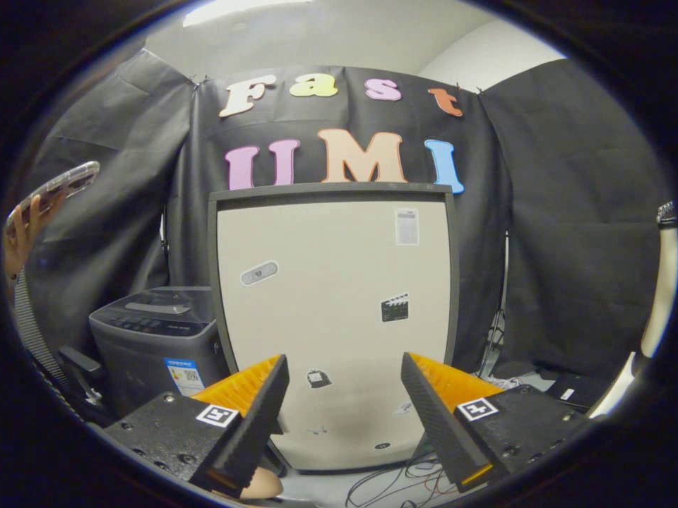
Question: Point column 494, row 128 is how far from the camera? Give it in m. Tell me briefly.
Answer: 0.880 metres.

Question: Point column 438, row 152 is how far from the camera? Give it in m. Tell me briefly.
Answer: 0.873 metres.

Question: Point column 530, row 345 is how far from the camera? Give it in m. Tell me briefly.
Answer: 0.744 metres.

